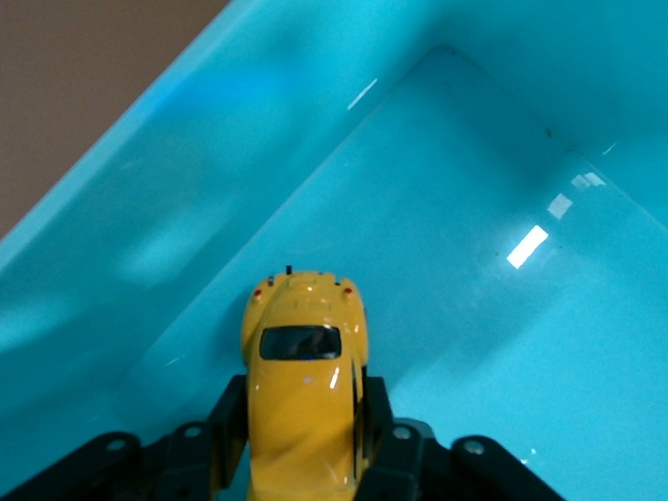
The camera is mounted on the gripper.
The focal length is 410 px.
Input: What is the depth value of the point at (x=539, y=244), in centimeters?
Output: 17.1 centimeters
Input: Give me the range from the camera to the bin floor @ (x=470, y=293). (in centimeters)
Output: 17.1 centimeters
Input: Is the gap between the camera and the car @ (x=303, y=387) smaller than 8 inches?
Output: yes
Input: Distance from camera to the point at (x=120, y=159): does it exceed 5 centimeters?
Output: yes
